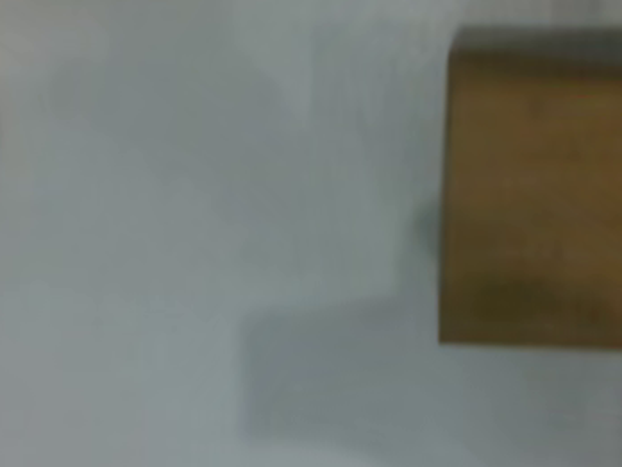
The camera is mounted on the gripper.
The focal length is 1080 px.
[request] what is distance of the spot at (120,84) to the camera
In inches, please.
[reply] 6 inches
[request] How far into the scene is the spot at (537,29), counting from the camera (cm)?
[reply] 15 centimeters
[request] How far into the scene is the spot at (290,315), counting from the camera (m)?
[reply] 0.16 meters
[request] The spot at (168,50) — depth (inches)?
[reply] 6 inches
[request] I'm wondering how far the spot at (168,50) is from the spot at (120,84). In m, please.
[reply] 0.01 meters
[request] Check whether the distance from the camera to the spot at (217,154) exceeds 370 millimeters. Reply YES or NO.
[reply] NO
